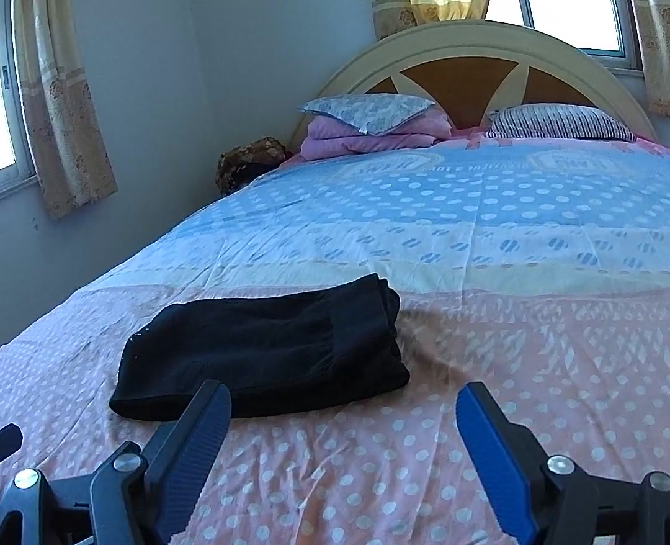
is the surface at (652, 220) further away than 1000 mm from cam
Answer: No
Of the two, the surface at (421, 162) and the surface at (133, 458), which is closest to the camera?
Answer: The surface at (133, 458)
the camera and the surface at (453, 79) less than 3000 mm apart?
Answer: Yes
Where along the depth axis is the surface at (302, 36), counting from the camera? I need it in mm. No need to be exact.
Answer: About 1679 mm
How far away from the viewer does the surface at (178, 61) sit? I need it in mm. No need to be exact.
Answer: About 1718 mm
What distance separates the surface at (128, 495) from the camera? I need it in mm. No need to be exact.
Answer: About 60 mm
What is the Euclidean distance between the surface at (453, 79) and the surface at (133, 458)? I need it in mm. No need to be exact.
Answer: About 1801 mm
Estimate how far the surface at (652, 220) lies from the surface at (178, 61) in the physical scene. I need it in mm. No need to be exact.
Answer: About 2140 mm
